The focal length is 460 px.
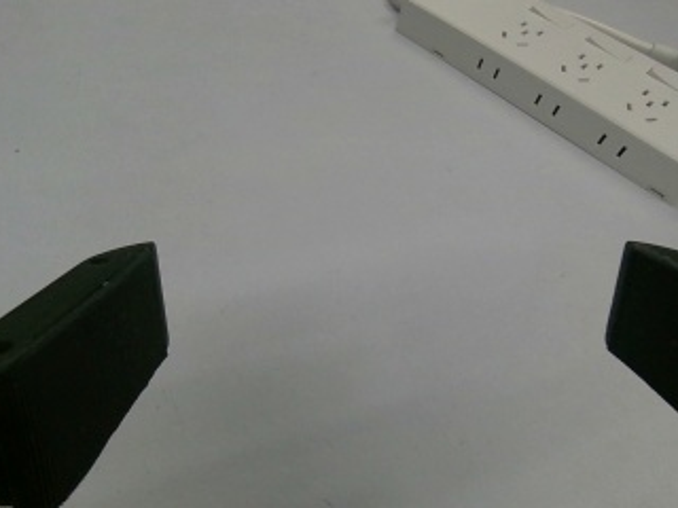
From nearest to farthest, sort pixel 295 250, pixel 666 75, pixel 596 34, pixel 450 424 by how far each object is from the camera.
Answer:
pixel 450 424
pixel 295 250
pixel 666 75
pixel 596 34

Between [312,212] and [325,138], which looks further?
[325,138]

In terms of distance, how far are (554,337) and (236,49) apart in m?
0.245

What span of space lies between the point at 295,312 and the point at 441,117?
0.154 m

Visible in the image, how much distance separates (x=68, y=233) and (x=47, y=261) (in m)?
0.015

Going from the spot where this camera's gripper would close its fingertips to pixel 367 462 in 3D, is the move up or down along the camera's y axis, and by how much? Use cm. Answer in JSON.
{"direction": "down", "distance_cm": 6.7}

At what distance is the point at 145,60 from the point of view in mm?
273

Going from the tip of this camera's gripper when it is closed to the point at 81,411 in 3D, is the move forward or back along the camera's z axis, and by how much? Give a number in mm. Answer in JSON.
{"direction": "back", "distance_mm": 44}

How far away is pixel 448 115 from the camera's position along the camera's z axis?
0.892 feet

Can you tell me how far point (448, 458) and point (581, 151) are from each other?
199 millimetres

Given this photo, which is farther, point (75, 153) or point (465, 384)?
point (75, 153)

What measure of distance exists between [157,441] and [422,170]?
0.175 meters

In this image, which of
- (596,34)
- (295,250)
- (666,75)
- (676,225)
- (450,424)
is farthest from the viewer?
(596,34)

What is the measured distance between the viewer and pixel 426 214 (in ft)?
0.744

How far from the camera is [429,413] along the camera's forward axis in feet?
0.564

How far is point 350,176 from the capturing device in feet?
0.776

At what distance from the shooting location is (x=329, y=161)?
24.1 cm

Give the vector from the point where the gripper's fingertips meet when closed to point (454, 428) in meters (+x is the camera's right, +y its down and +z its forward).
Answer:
(0.029, 0.059, 0.057)

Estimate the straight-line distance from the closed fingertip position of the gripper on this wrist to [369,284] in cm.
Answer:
9.0

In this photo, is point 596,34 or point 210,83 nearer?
point 210,83

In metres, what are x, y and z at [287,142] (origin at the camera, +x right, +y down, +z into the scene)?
(-0.027, -0.059, 0.246)

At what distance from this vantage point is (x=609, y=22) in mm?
347

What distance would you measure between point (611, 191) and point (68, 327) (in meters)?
0.267

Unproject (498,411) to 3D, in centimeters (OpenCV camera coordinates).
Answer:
(6.2, 6.1, 17.4)

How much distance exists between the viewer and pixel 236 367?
0.176 m

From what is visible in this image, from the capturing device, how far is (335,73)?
0.284 m

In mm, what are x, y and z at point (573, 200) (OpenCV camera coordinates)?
(126, -29, 242)
